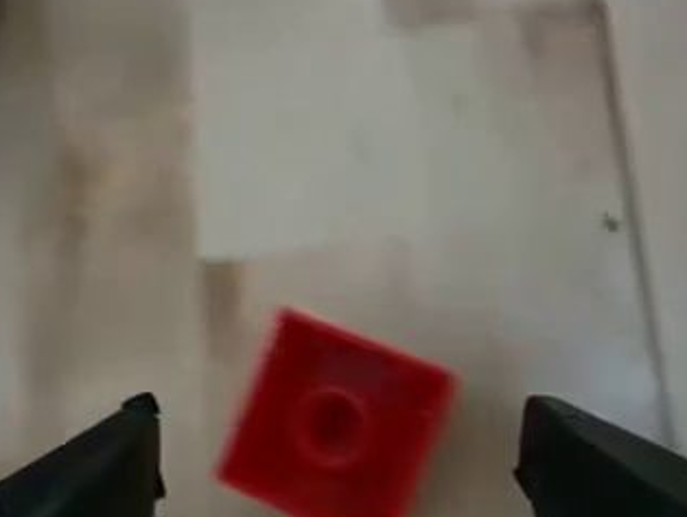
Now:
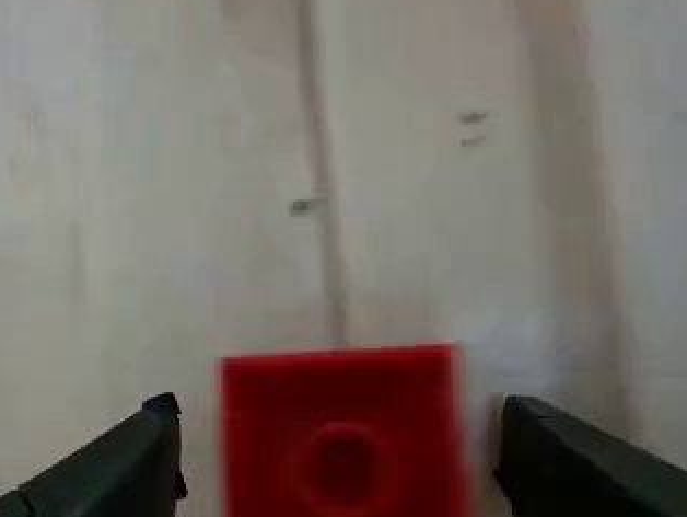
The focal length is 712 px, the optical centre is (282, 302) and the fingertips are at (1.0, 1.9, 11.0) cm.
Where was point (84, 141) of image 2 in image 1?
[403, 168]
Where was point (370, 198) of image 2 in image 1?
[677, 216]
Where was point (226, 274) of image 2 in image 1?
[541, 285]
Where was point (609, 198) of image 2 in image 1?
out of view
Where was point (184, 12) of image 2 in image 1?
[491, 54]
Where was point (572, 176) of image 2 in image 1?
out of view
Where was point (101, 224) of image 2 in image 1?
[422, 240]
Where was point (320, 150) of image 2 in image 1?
[627, 175]
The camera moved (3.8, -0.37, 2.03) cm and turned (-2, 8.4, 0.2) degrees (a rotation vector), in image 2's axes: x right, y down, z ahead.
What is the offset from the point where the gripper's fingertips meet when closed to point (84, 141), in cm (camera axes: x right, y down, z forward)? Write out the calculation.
Same point in image 1: (403, 168)
Lens distortion: small
Corrected for the turn = (403, 168) rotated by (2, -8.4, -0.2) degrees = (297, 144)
Disparity in x = 297 - 84 = 213 px
Pixels from centre = 297 - 282 = 15 px
Depth = (focal length * move right - pixels from centre * move ahead) / disparity = (712 * 3.8 - 15 * 2.03) / 213 = (2705.6 - 30.45) / 213 = 2675.15 / 213 = 12.6 cm
Right of the camera = (x - centre x) * depth / focal length = (84 - 282) * 12.6 / 712 = -3.5 cm
Down from the camera = (y - centre y) * depth / focal length = (141 - 302) * 12.6 / 712 = -2.8 cm
From the fingertips = (right, down, depth) - fingertips = (-3.5, -2.8, 12.6) - (1.0, 1.9, 11.0) = (-4.5, -4.7, 1.6) cm
Would the fingertips close on that exact spot? no
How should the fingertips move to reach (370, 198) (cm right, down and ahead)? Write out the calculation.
Same point in image 1: (677, 216)
Lens distortion: small
Corrected for the turn = (677, 216) rotated by (2, -8.4, -0.2) degrees = (551, 196)
Disparity in x = 551 - 370 = 181 px
Pixels from centre = 551 - 282 = 269 px
Depth = (focal length * move right - pixels from centre * move ahead) / disparity = (712 * 3.8 - 269 * 2.03) / 181 = (2705.6 - 546.07) / 181 = 2159.53 / 181 = 11.9 cm
Right of the camera = (x - centre x) * depth / focal length = (370 - 282) * 11.9 / 712 = 1.5 cm
Down from the camera = (y - centre y) * depth / focal length = (198 - 302) * 11.9 / 712 = -1.7 cm
From the fingertips = (right, down, depth) - fingertips = (1.5, -1.7, 11.9) - (1.0, 1.9, 11.0) = (0.5, -3.6, 0.9) cm
Would the fingertips close on that exact spot? no
